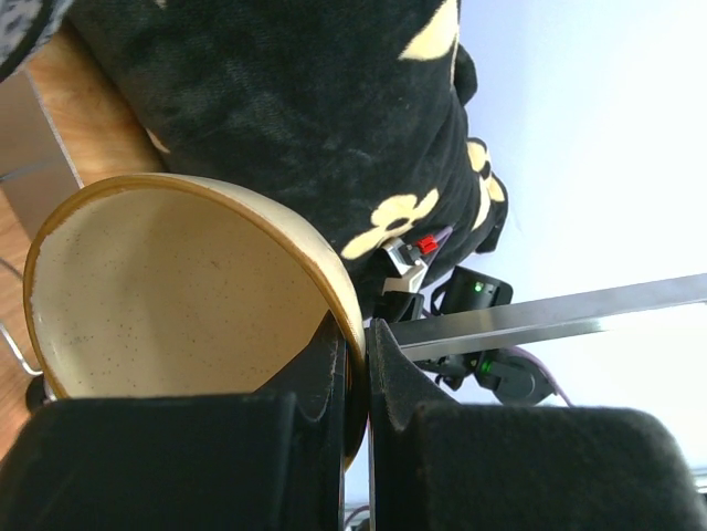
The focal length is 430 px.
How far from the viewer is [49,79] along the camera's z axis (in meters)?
0.25

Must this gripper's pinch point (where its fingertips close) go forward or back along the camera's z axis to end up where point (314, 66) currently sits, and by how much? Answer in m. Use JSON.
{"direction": "forward", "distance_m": 0.111}

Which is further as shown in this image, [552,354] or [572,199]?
[552,354]

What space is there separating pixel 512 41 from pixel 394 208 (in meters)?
0.40

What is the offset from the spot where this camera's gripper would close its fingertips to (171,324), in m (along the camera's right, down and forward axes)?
(-0.069, 0.002, 0.010)

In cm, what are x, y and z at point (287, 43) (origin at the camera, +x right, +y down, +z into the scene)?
(-4.2, -12.9, 24.6)

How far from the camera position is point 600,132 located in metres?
0.66

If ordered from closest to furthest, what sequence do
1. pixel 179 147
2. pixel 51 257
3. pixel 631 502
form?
pixel 631 502
pixel 51 257
pixel 179 147

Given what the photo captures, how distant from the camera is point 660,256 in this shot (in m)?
0.73

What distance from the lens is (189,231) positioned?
0.14 meters

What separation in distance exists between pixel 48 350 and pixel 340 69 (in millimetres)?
219

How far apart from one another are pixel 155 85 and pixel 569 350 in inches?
30.37

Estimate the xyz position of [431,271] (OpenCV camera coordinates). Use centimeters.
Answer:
(9.3, 0.3, 56.6)

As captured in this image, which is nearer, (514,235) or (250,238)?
(250,238)

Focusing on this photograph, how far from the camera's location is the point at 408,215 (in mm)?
427

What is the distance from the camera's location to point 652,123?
65.2cm

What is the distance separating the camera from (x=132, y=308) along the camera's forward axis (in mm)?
154

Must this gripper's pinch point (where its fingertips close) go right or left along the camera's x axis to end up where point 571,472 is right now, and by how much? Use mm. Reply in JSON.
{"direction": "right", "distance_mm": 16}

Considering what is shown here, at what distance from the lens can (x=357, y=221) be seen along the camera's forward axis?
38.4 cm

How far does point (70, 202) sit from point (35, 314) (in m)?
0.04

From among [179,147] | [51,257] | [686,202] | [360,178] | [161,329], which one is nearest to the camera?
[51,257]

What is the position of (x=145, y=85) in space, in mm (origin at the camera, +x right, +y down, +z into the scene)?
(-132, -113, 262)

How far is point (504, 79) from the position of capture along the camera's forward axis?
63.7 cm

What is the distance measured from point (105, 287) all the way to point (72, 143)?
0.17 metres

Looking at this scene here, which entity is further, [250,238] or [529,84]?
[529,84]

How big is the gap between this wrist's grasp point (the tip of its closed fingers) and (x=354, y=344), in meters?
0.04
